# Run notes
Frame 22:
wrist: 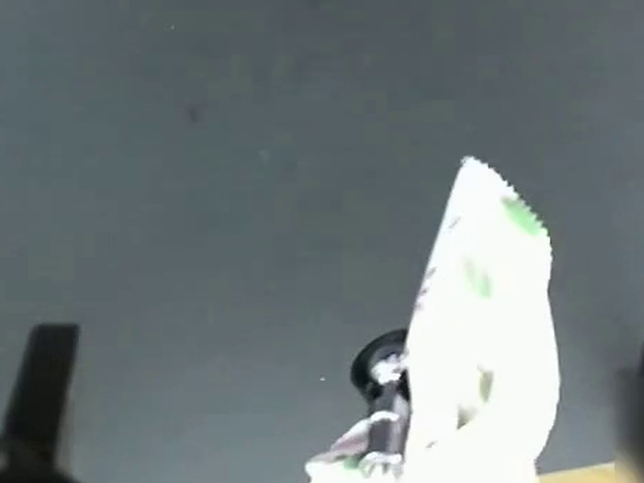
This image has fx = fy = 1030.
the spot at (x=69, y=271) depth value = 62.2 cm.
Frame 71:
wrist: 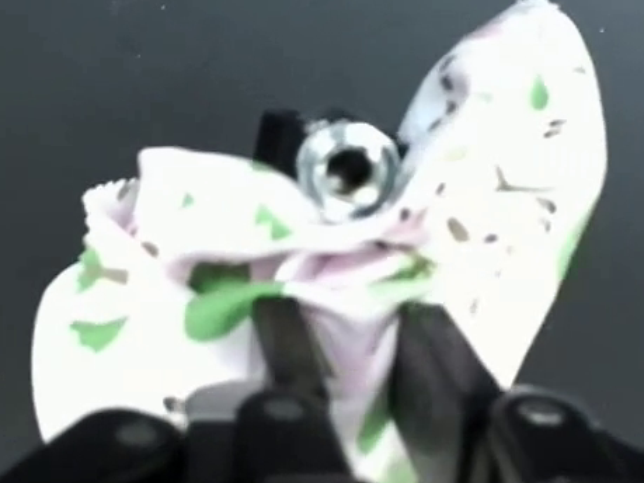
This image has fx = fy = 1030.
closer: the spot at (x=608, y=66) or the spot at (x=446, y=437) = The spot at (x=446, y=437).
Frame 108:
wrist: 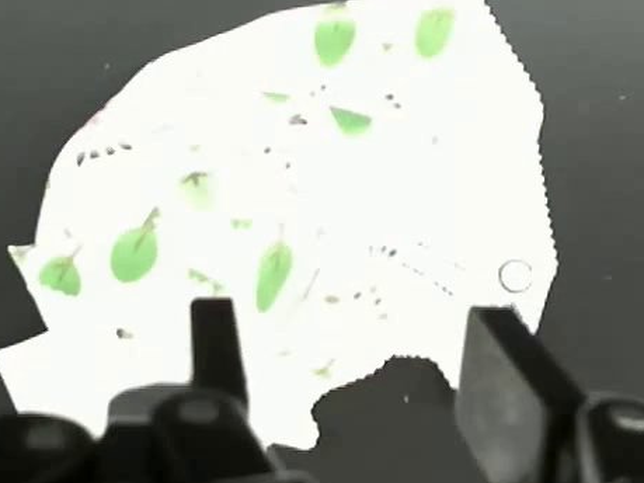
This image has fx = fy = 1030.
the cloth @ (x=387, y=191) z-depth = 31.5 cm.
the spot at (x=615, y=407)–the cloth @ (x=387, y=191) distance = 18.3 cm.
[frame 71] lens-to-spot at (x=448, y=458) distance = 14.6 cm.
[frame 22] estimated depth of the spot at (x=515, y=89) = 55.6 cm.
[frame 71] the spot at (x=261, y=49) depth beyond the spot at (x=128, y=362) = 24.5 cm.
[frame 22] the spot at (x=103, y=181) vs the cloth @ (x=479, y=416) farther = The spot at (x=103, y=181).
